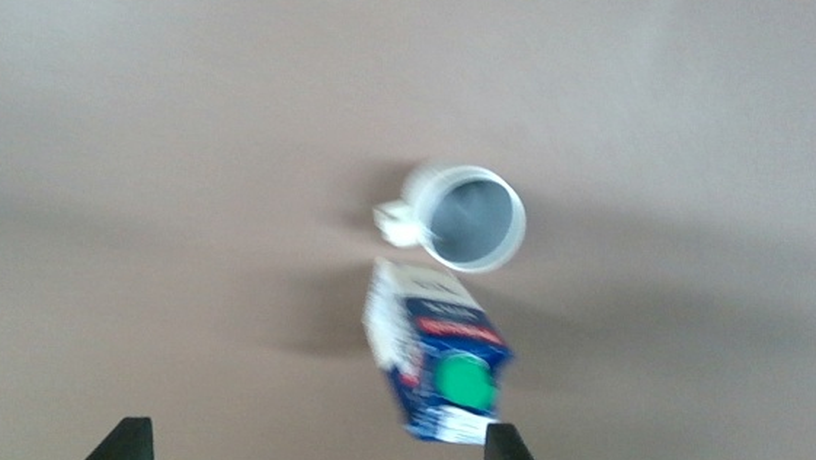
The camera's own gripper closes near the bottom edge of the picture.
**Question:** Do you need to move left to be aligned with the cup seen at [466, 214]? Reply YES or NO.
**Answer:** NO

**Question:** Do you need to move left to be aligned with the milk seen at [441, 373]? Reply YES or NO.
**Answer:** NO

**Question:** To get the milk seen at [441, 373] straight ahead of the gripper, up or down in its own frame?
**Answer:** It's down.

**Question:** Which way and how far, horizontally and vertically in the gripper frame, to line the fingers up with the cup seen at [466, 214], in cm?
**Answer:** You'd move 11.6 cm right and 5.4 cm up.

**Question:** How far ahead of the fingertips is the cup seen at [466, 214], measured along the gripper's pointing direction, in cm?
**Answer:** 38.5 cm.

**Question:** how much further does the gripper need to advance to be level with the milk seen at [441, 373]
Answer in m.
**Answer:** The milk seen at [441, 373] is 0.211 m ahead.

